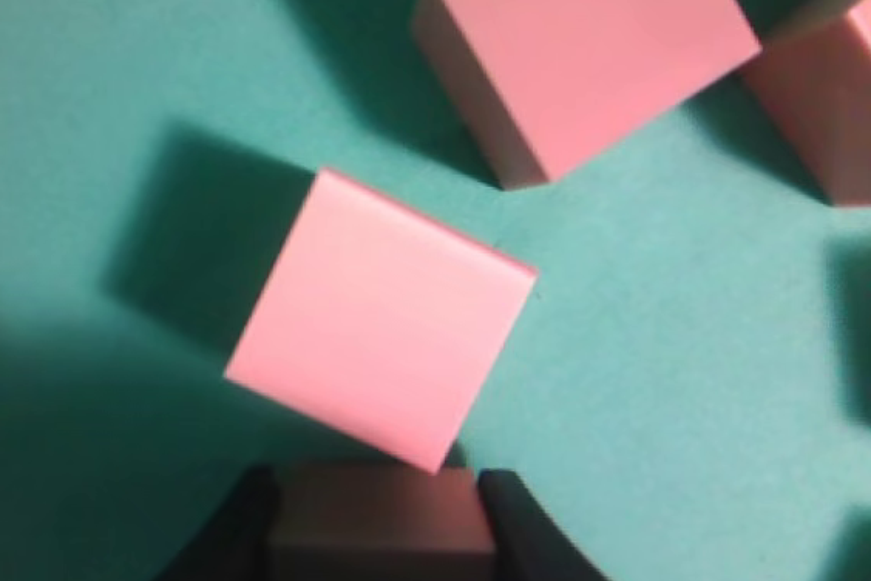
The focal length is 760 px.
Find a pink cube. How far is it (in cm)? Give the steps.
Pixel: (383, 319)
Edges: (272, 270), (487, 371)
Size in the image = √((487 - 272)² + (371 - 270)²) = 238 px
True size ≈ 3.0 cm
Depth = focal length · true size / size in the image = 760 · 3.0 / 238 = 9.6 cm
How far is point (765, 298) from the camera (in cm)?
12.8
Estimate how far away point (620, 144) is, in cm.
12.5
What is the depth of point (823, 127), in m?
0.11
